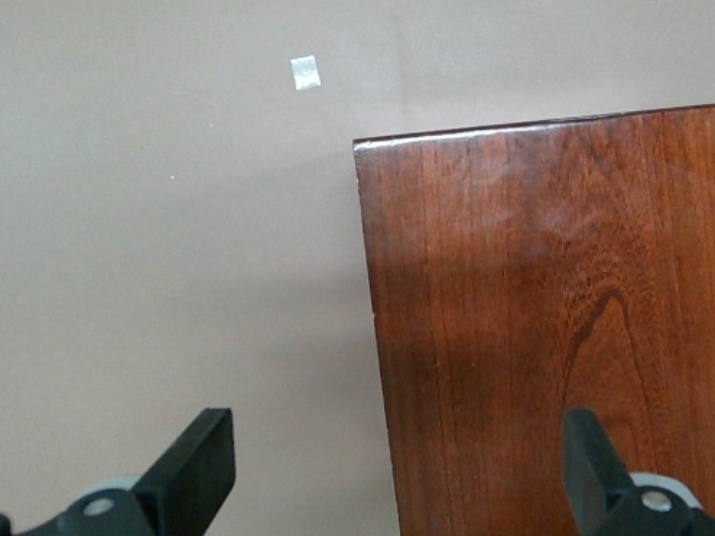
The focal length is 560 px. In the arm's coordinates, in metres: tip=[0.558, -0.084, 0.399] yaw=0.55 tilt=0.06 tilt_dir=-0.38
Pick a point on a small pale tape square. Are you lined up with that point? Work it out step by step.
Small pale tape square: at (306, 74)
Going straight down, the gripper lands at: (407, 272)
Offset right in the picture ≈ -0.096 m
Offset up in the picture ≈ 0.149 m
Picture right, in the arm's axes = (cos(yaw), sin(yaw)) = (cos(0.55), sin(0.55)) = (0.853, 0.523)
Picture up, in the arm's axes = (-sin(yaw), cos(yaw)) = (-0.523, 0.853)
Move = offset right × picture right + offset up × picture up = -0.096 × (0.853, 0.523) + 0.149 × (-0.523, 0.853) = (-0.160, 0.077) m
Goal = tip + move = (0.558, -0.084) + (-0.160, 0.077) = (0.398, -0.007) m
Length of the move = √((-0.160)² + 0.077²) = 0.178 m
Lined up (within 0.02 m)? 0.178 ≥ 0.02, so no
